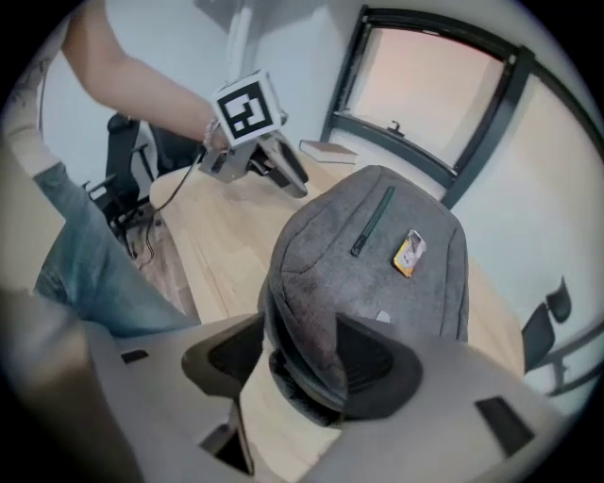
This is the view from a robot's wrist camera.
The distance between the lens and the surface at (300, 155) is 51 cm.
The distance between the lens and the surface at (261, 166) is 19 cm.
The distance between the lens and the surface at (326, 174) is 43 cm.
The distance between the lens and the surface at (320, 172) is 43 cm.
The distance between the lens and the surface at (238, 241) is 21 cm.
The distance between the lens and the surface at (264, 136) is 16 cm.
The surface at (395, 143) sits 61 cm from the camera.
